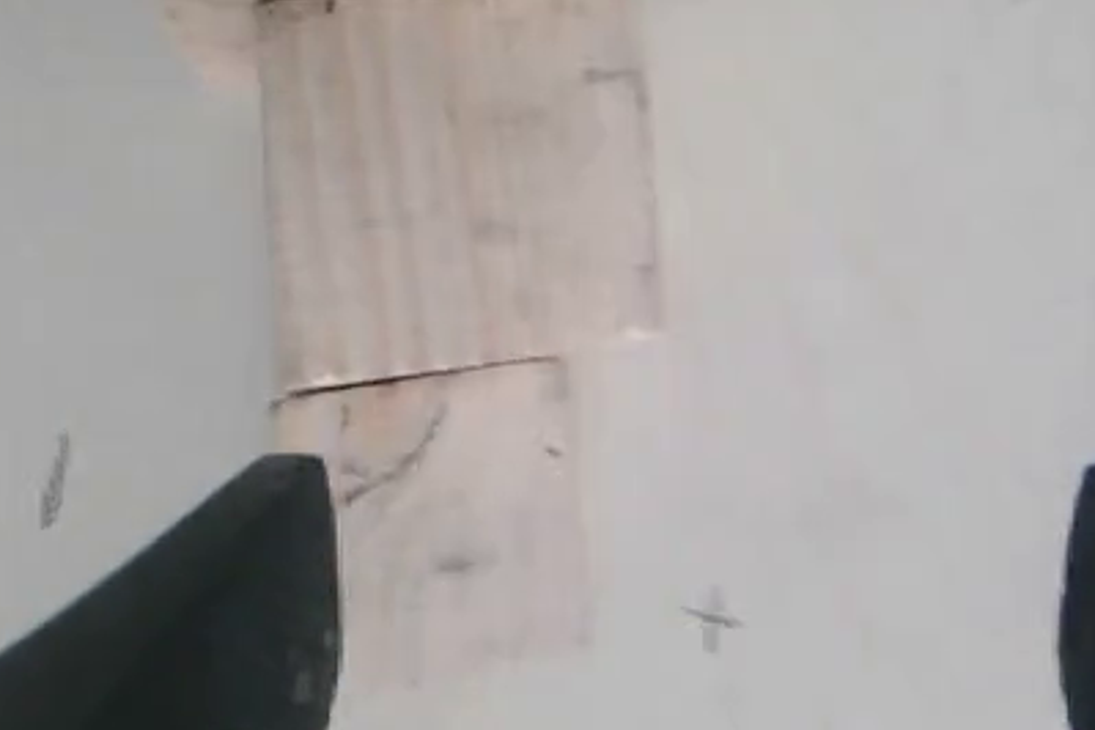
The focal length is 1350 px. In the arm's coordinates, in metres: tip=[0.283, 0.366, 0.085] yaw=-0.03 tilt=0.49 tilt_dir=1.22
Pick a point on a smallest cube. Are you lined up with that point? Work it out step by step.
Smallest cube: at (462, 517)
Where the gripper would land: (576, 439)
Offset right in the image ≈ -0.019 m
Offset up in the image ≈ -0.006 m
Image right, in the arm's axes = (cos(yaw), sin(yaw)) = (cos(-0.03), sin(-0.03)) = (1.000, -0.030)
Image up, in the arm's axes = (-sin(yaw), cos(yaw)) = (0.030, 1.000)
Move = offset right × image right + offset up × image up = -0.019 × (1.000, -0.030) + (-0.006) × (0.030, 1.000) = (-0.019, -0.005) m
New position = tip + move = (0.283, 0.366) + (-0.019, -0.005) = (0.264, 0.361) m
Distance to move = √((-0.019)² + (-0.005)²) = 0.01965 m
Lined up (within 0.02 m)? 0.01965 < 0.02, so yes
